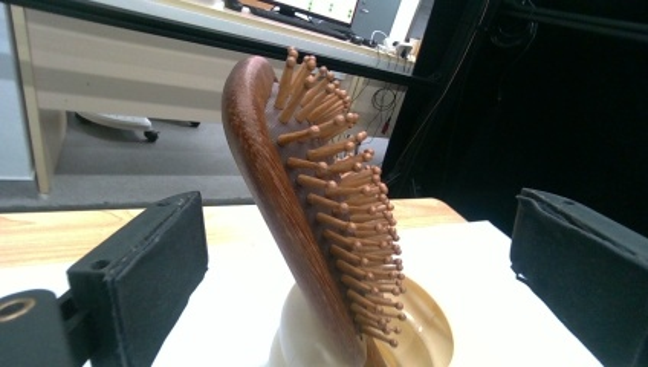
Operator: The surface at (x=176, y=124) to the brush @ (x=306, y=207), how far in centimetres?
Robot: 206.7
Operator: Let me know the depth of the brush @ (x=306, y=207). (in centimetres)
Robot: 9.7
Operator: Work out how far the surface at (x=176, y=124) is from the camera's viewpoint. (in centimetres)
Robot: 194.1
Operator: Of the surface at (x=113, y=83) and the surface at (x=416, y=92), which one is farther from the camera?
Robot: surface at (x=416, y=92)
Operator: Camera-to-surface at (x=566, y=165) range in centimetres?
Robot: 111.5
Operator: Give me the depth of the surface at (x=512, y=22). (in centimetres)
Robot: 121.6
Operator: At what distance from the camera does the surface at (x=123, y=193) appear in centimetres?
Robot: 129.6
